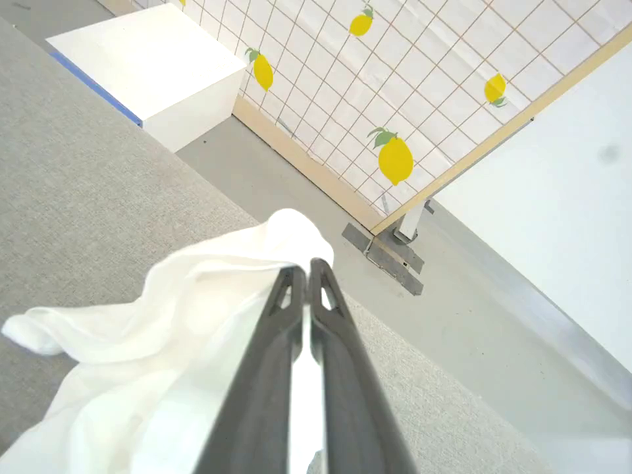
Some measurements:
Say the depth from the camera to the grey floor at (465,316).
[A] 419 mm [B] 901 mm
[B] 901 mm
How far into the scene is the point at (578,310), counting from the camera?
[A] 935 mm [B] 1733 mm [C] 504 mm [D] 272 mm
[A] 935 mm
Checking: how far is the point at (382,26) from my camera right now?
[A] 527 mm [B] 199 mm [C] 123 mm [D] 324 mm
[A] 527 mm
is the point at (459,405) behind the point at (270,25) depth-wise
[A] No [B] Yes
[A] No
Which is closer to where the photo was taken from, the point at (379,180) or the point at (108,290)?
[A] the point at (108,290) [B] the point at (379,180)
[A] the point at (108,290)
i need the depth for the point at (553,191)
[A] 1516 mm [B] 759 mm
[B] 759 mm
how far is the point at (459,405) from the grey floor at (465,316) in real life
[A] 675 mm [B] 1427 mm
[A] 675 mm
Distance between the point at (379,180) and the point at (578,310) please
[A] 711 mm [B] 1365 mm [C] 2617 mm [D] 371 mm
[A] 711 mm
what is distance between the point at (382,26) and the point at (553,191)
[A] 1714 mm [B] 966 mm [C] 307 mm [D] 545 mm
[D] 545 mm
